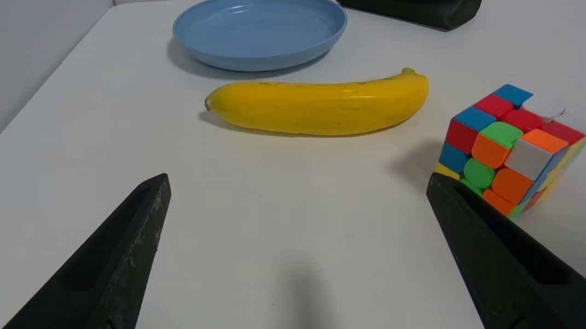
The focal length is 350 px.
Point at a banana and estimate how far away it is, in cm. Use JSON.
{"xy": [360, 106], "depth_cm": 26.9}
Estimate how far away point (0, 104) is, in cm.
33.2
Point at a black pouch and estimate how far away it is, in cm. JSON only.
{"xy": [435, 10], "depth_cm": 42.2}
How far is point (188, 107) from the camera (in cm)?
33.3
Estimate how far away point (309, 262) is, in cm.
20.8
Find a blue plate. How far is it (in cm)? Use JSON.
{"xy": [248, 31], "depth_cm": 44.1}
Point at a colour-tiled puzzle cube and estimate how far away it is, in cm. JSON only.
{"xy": [515, 141], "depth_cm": 19.0}
